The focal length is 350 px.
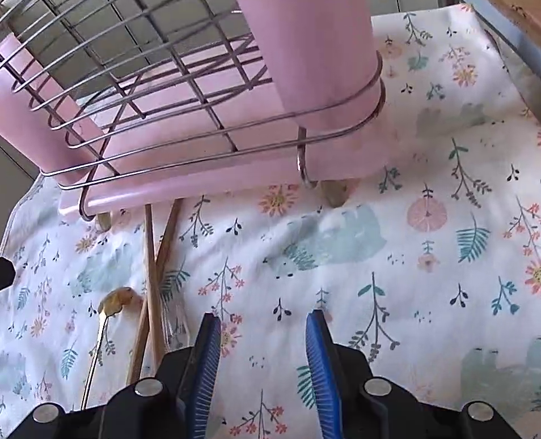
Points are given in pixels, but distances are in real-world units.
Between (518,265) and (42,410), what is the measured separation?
19.4cm

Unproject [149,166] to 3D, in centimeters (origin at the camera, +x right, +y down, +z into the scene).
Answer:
(-8.0, -3.6, 22.3)

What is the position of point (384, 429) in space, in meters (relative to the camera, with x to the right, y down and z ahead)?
(0.025, 0.046, 0.064)

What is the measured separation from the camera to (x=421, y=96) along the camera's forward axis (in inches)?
8.81

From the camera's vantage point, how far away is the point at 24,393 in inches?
7.80

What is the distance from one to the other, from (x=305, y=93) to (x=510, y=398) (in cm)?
17.1

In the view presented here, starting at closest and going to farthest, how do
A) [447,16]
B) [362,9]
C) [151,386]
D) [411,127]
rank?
[151,386], [362,9], [411,127], [447,16]

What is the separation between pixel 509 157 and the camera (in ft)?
0.552

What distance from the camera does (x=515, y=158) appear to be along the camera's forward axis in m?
0.165

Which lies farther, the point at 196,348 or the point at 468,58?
the point at 468,58

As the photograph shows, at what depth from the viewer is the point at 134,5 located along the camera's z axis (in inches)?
32.74

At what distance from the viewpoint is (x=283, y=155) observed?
0.616 ft

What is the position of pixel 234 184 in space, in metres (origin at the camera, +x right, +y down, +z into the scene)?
(-0.021, -0.020, 0.202)

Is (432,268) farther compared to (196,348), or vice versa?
(432,268)

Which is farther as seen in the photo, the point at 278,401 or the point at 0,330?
the point at 0,330

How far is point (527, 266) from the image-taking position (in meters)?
0.137

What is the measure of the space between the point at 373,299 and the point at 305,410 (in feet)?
0.206

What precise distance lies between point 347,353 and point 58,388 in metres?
0.212

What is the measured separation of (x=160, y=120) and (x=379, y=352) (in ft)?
0.709

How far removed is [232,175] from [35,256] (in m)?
0.234

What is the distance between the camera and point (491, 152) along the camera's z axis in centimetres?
17.4

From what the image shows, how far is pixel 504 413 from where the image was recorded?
10.9 centimetres

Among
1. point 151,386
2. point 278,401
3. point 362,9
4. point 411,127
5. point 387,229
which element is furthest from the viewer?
point 411,127
